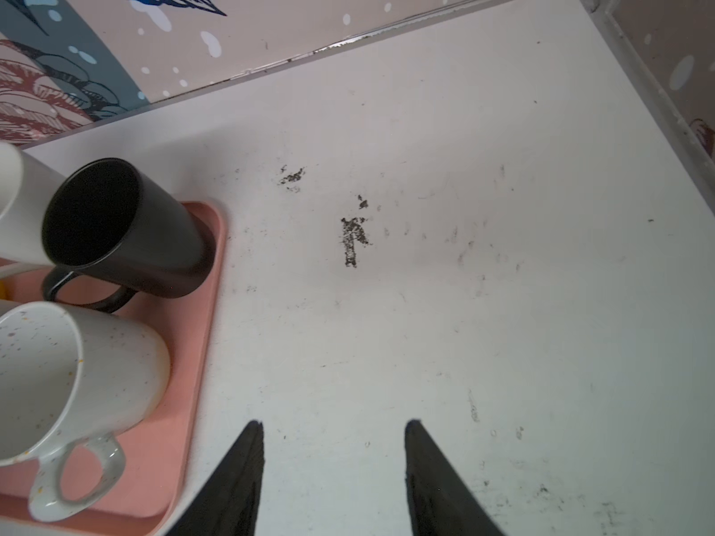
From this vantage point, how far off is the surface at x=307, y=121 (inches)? 12.8 in
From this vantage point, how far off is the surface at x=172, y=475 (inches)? 9.2 in
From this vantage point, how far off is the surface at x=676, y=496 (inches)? 8.4 in
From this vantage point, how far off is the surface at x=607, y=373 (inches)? 9.3 in
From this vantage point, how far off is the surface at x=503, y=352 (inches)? 9.6 in
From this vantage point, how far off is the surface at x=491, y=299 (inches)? 10.1 in
